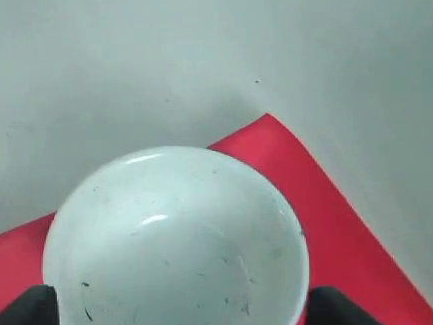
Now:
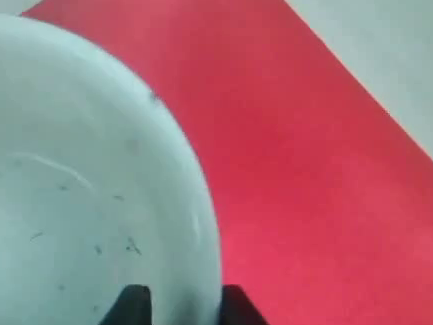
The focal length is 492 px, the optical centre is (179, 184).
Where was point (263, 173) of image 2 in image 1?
hidden
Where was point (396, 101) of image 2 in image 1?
[385, 242]
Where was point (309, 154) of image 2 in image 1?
[332, 262]
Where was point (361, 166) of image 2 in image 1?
[362, 273]
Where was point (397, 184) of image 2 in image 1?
[382, 287]
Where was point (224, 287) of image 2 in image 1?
on the gripper
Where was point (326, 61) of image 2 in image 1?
[345, 212]
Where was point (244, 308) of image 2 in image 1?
on the gripper
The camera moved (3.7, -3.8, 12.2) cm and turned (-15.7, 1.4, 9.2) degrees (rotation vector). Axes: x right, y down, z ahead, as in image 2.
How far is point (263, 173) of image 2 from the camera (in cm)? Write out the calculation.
In image 1: hidden, so can't triangulate
Estimated depth ≈ 16.6 cm
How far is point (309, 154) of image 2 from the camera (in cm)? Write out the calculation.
In image 1: (332, 262)
Lens distortion: small
Without the rotation = (332, 262) rotated by (15.7, -1.4, -9.2) degrees = (319, 102)
Parallax in y = 102 − 154 = -52 px
Pixels from centre = 102 − 184 = -82 px
Depth = (focal length × move down − pixels from centre × move ahead) ÷ parallax = (492 × (-3.8) − (-82) × 12.2) ÷ (-52) = (-1869.6 − (-1000.4)) ÷ (-52) = -869.2 ÷ (-52) = 16.7 cm
